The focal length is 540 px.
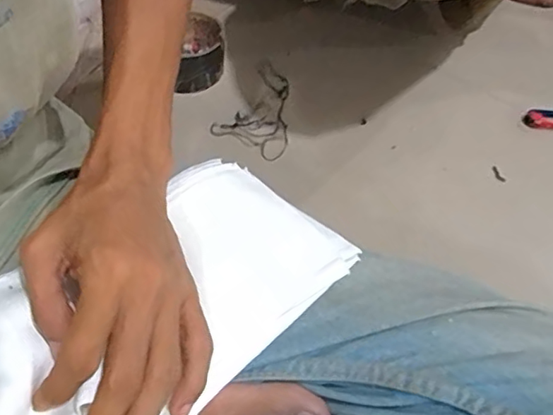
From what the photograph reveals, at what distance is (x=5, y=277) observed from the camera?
0.931 feet

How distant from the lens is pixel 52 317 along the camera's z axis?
0.830ft

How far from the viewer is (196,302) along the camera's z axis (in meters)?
0.286

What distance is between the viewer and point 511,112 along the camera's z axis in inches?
24.25

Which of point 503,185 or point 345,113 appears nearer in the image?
point 503,185

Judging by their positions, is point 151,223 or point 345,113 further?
point 345,113

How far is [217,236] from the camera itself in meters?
0.321

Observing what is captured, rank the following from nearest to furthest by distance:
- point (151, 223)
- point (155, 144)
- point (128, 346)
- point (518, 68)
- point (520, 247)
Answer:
point (128, 346) < point (151, 223) < point (155, 144) < point (520, 247) < point (518, 68)

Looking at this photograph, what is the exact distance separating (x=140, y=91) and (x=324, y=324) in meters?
0.171

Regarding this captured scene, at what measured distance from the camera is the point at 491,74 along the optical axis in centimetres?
64.8

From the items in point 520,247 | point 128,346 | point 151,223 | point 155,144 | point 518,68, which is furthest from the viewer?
point 518,68

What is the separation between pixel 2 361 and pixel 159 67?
189 mm

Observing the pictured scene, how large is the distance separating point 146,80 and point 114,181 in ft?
0.224

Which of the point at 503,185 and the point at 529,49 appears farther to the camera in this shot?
the point at 529,49

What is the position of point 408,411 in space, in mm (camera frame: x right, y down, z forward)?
(67, 107, 301)

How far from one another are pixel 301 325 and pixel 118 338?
0.377 feet

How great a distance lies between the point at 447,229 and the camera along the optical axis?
52.8 centimetres

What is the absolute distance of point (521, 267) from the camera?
51.0 centimetres

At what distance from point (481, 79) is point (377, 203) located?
0.701 ft

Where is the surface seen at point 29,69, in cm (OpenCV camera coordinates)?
(-11.6, -6.5, 24.0)

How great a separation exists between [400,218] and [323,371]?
244 mm

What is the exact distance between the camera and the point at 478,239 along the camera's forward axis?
1.726ft

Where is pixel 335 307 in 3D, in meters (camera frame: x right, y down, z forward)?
(0.032, 0.058, 0.324)
